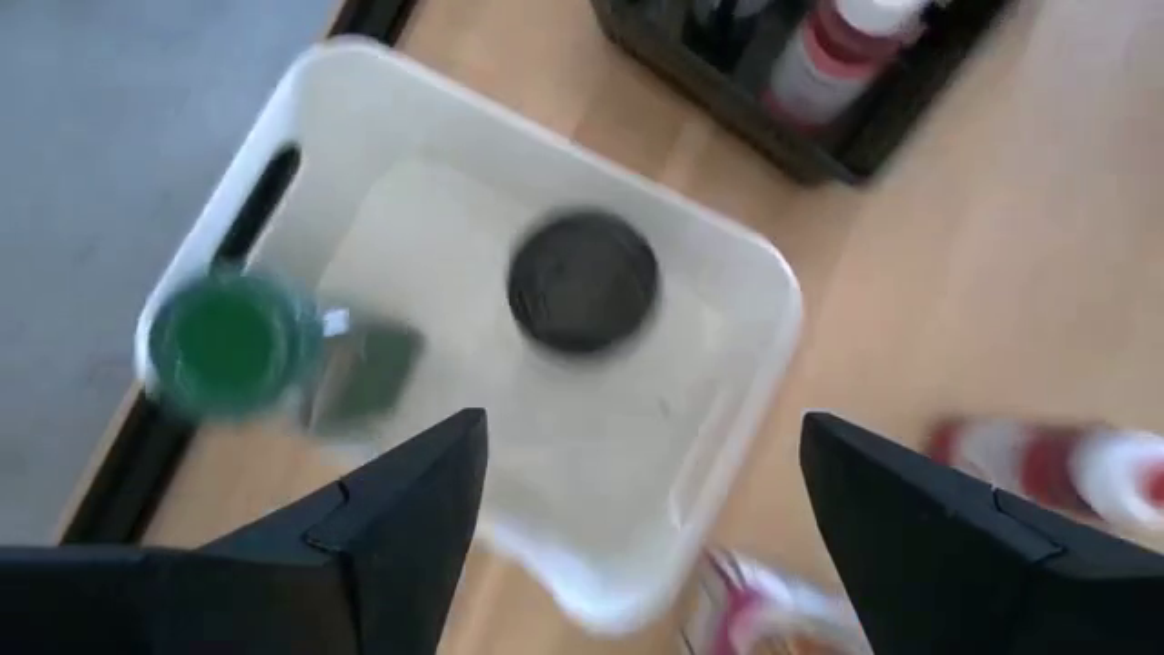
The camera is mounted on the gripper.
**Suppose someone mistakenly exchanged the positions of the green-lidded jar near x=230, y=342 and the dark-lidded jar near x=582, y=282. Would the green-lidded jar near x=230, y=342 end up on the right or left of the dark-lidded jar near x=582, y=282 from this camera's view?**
right

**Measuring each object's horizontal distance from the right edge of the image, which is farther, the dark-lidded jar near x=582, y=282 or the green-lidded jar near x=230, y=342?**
the green-lidded jar

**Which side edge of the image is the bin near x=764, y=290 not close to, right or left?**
left

